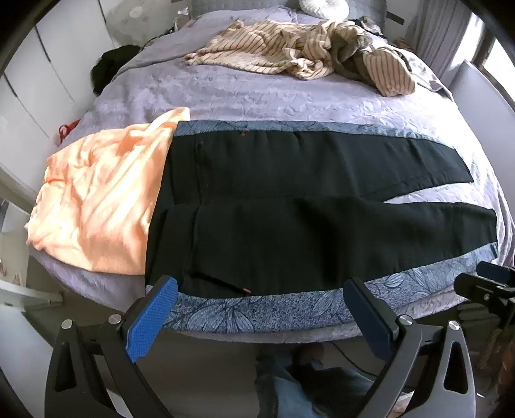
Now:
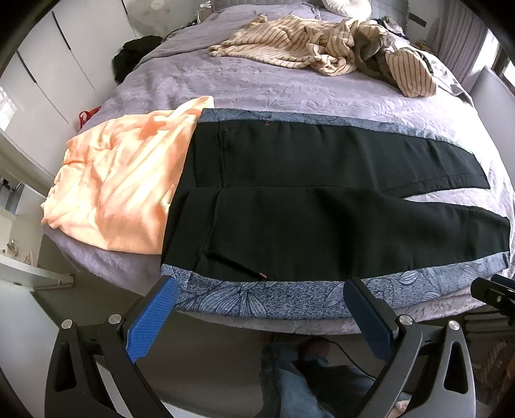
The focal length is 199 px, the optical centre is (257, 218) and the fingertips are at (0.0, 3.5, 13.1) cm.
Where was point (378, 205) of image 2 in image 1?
[359, 210]
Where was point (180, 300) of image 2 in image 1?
[167, 320]
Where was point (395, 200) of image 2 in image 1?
[377, 204]
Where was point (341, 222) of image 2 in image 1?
[323, 231]
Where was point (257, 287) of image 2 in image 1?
[242, 303]
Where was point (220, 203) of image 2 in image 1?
[199, 220]
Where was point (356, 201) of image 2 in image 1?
[337, 209]
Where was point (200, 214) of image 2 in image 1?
[180, 233]
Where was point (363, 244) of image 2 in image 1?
[347, 252]
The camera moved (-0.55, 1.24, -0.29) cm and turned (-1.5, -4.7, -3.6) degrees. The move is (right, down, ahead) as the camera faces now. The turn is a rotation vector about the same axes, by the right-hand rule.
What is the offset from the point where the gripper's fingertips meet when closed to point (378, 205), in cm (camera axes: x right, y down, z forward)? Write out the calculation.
Same point in image 1: (359, 210)
Lens distortion: too large to triangulate
Depth ≈ 24.8 cm
Right of the camera ≈ 17.3 cm
Down from the camera ≈ -1.9 cm
Offset = (right, down, depth) - fingertips = (17.3, -1.9, 24.8) - (0.0, 3.5, 13.1) = (17.3, -5.4, 11.7) cm
Would closing now pinch that exact spot? no
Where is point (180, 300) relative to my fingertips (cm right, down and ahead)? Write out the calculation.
Same point in image 1: (167, 320)
Lens distortion: too large to triangulate
Depth ≈ 22.4 cm
Right of the camera ≈ -9.8 cm
Down from the camera ≈ 10.5 cm
Offset = (right, down, depth) - fingertips = (-9.8, 10.5, 22.4) - (0.0, 3.5, 13.1) = (-9.8, 7.0, 9.3) cm
Would closing now pinch that exact spot? no
